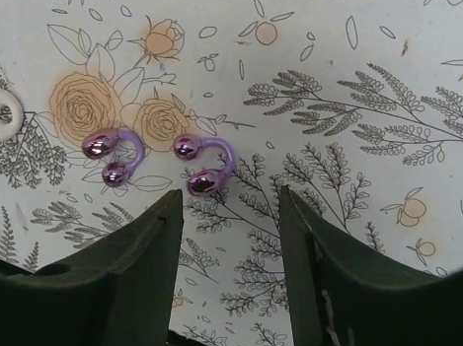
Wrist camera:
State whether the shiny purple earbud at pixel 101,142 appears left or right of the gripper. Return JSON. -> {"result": "left"}
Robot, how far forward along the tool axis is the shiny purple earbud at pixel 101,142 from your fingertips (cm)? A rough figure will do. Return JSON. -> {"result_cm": 4}
